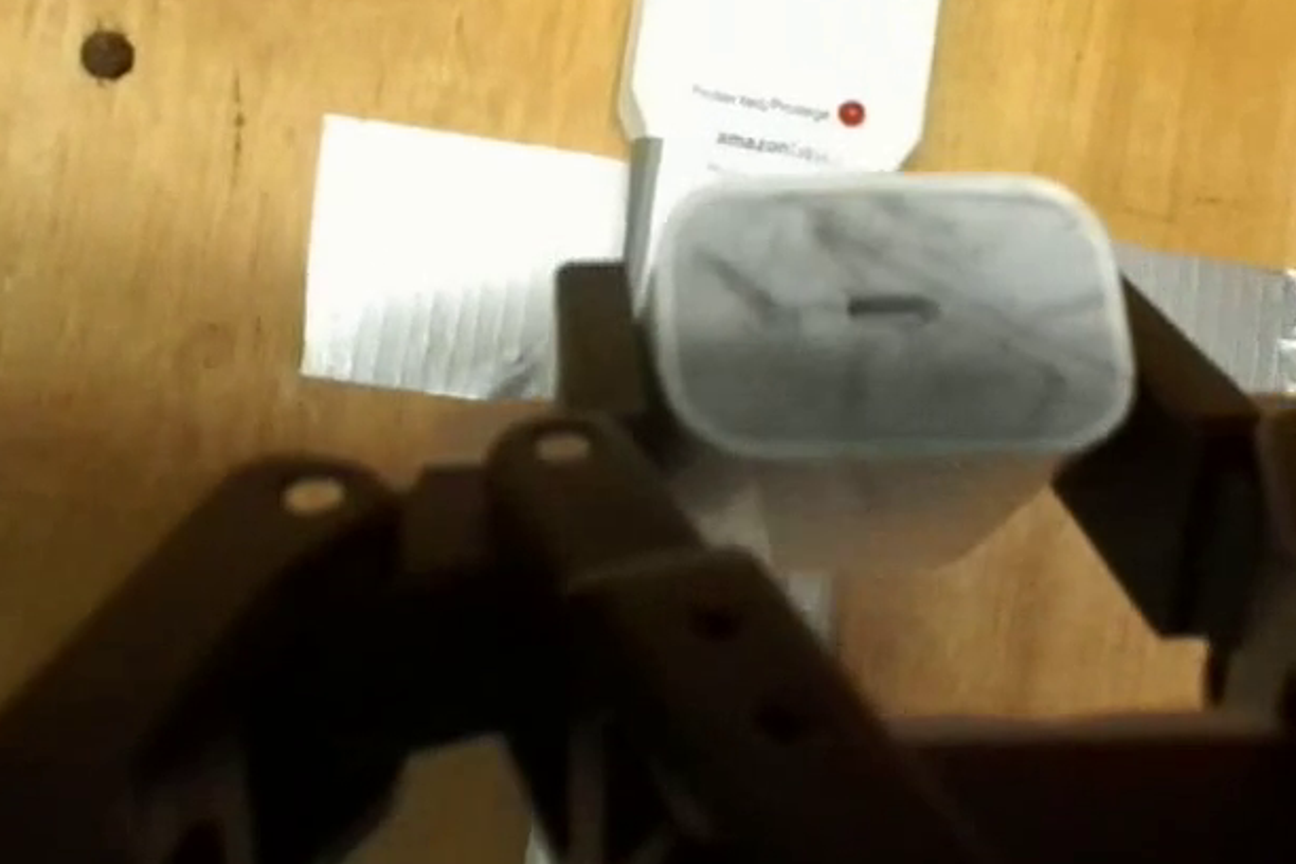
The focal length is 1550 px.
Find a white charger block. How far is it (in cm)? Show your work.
Location: (886, 308)
Edges: (661, 378), (1131, 361)
Size in pixels = sqrt((1131 - 661)**2 + (378 - 361)**2) = 470 px
Physical size ~ 4.3 cm
Depth = focal length * physical size / size in pixels = 1550 * 4.3 / 470 = 14.2 cm
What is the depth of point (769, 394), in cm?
14.2
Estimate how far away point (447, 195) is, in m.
0.284
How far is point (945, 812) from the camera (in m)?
0.077
